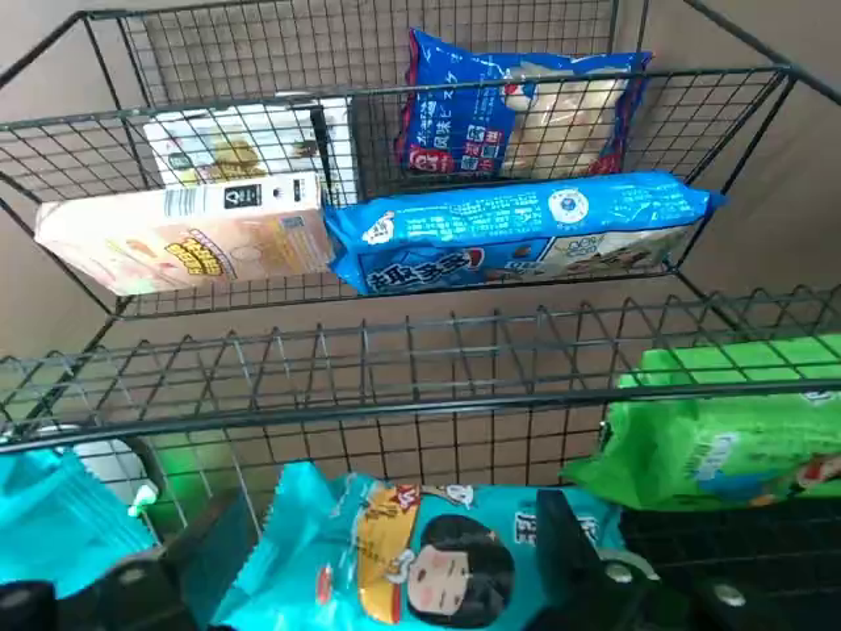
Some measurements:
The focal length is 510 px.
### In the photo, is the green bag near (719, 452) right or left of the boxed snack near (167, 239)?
Right.

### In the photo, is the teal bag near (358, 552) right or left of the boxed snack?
Right.

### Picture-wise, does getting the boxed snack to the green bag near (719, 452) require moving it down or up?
Down.

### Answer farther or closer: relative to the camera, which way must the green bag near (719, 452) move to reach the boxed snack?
Farther.

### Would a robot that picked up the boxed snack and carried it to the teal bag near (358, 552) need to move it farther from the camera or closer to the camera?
Closer.

